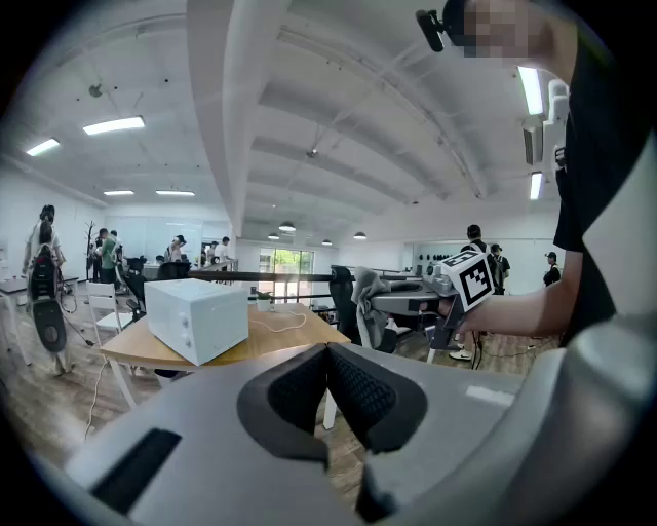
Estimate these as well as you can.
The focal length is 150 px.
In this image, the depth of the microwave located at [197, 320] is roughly 0.4 m.
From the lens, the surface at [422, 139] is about 2.4 m away.
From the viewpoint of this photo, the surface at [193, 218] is 4.2 m away.
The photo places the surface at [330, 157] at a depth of 3.5 m.
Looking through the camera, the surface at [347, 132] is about 2.4 m away.
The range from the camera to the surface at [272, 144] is 2.9 m.
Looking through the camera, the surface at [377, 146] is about 2.7 m away.
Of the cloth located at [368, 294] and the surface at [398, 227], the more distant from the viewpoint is the surface at [398, 227].
